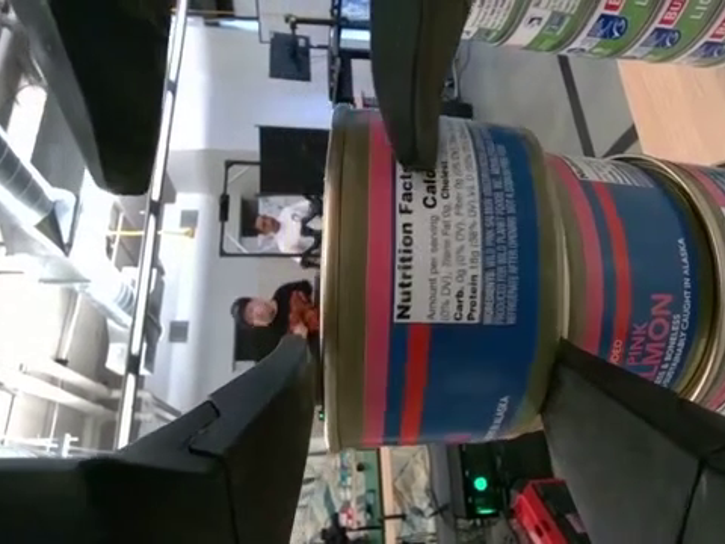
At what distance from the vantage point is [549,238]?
9.8 centimetres

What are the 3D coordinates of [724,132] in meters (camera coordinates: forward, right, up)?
(0.301, 0.230, 0.089)

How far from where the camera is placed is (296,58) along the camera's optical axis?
4305mm

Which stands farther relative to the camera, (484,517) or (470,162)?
(484,517)

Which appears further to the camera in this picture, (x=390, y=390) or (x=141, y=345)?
(x=141, y=345)

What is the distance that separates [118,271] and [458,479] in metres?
2.757

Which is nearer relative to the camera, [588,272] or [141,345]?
[588,272]

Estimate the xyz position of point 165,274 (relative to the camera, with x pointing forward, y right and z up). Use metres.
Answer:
(4.167, -1.658, -0.020)

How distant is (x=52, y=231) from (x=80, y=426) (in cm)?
166.2

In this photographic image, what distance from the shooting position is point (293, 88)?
444.8cm

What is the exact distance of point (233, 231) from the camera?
4.249 m

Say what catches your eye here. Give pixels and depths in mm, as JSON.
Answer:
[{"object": "top can", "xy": [437, 280], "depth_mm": 93}]

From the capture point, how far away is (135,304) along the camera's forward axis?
3645 millimetres

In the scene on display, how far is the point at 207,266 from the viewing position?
4.201 meters

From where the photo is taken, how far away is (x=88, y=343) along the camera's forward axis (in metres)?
3.734

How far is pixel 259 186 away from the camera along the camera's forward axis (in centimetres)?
429.3

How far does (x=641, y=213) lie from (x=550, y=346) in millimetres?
43

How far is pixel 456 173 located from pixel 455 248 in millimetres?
16
